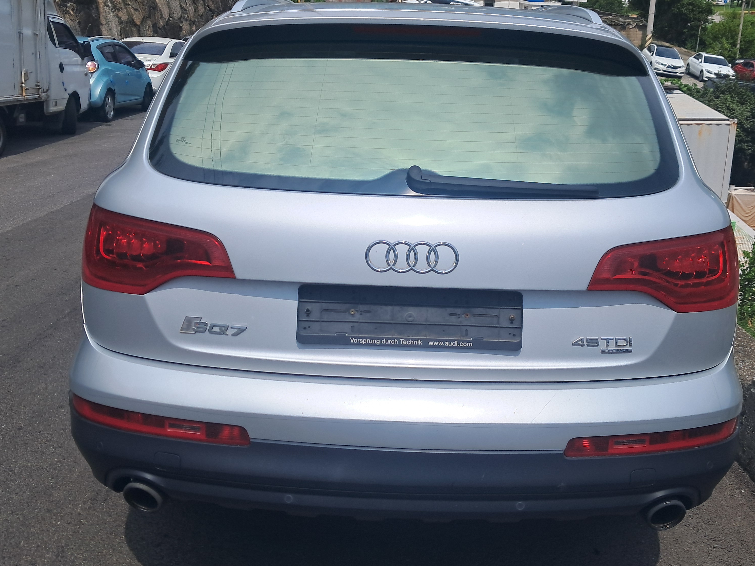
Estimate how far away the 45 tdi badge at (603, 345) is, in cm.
195.8
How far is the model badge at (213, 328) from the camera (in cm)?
197.0
